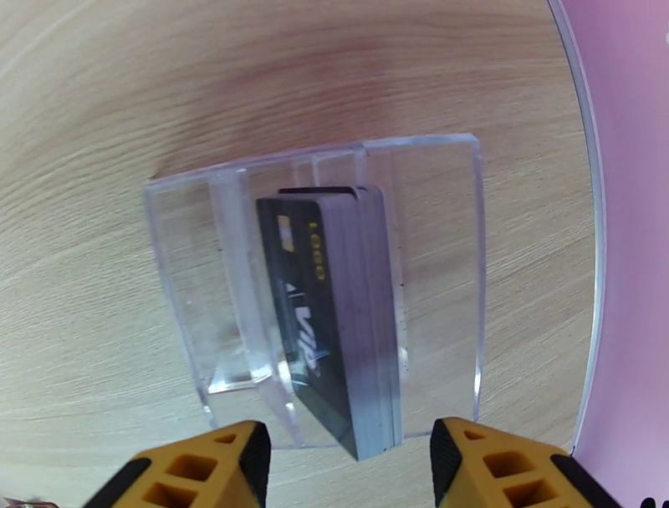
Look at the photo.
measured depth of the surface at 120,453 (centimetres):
16.1
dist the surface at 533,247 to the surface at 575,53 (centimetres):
14.2
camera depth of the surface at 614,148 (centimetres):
19.1
